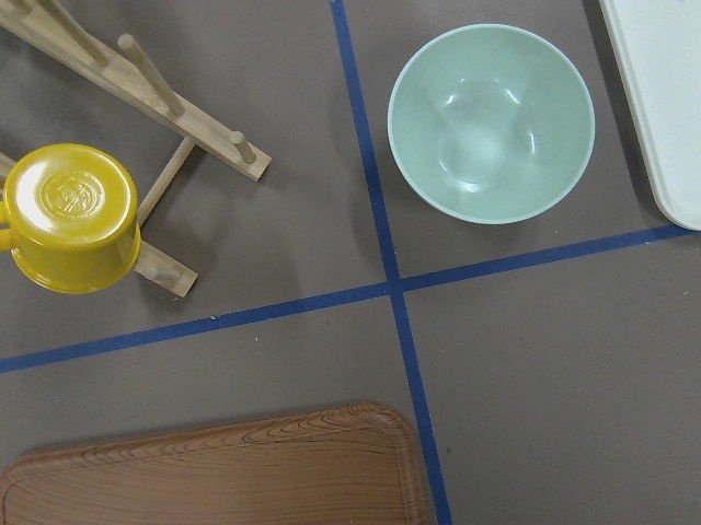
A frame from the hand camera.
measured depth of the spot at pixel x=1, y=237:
29.7cm
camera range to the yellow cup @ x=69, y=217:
27.6cm
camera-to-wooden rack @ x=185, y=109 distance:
35.6cm
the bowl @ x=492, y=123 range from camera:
37.2cm
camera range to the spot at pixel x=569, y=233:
38.0cm
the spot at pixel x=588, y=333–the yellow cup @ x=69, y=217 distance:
35.2cm
